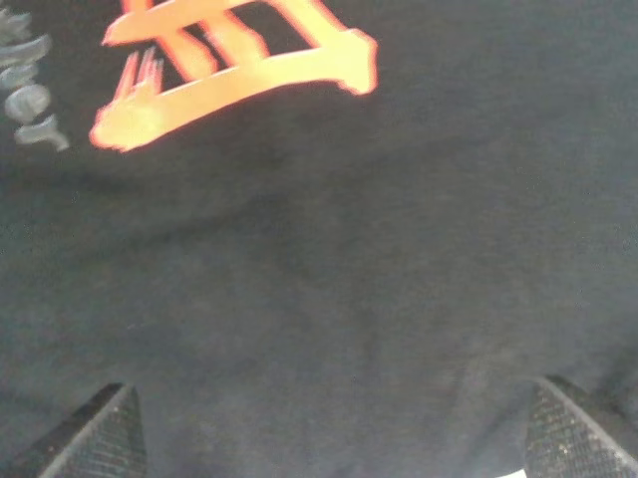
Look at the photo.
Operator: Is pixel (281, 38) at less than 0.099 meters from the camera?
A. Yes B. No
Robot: B.
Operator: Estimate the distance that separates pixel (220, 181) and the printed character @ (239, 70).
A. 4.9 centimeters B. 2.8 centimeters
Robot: B.
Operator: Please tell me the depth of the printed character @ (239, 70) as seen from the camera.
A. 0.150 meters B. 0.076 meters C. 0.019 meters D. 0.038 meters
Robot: A.
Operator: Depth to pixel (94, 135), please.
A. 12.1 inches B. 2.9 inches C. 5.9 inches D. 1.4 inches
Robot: C.
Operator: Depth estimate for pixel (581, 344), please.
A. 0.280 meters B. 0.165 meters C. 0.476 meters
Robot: B.
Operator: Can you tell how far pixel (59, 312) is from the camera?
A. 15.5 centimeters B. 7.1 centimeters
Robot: A.
